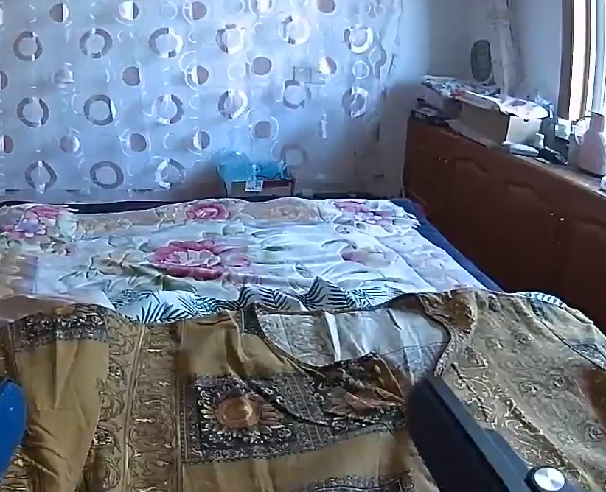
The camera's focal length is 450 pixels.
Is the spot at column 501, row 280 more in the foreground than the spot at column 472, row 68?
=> Yes.
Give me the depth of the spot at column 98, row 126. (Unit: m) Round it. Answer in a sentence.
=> Looking through the camera, the spot at column 98, row 126 is about 1.8 meters away.
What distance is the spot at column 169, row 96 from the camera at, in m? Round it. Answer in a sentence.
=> The camera is separated from the spot at column 169, row 96 by 1.9 meters.
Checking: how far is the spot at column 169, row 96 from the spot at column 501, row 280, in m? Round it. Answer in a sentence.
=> The distance of the spot at column 169, row 96 from the spot at column 501, row 280 is about 1.6 meters.
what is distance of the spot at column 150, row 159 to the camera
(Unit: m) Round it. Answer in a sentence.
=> The camera sees the spot at column 150, row 159 at a depth of 2.0 meters.
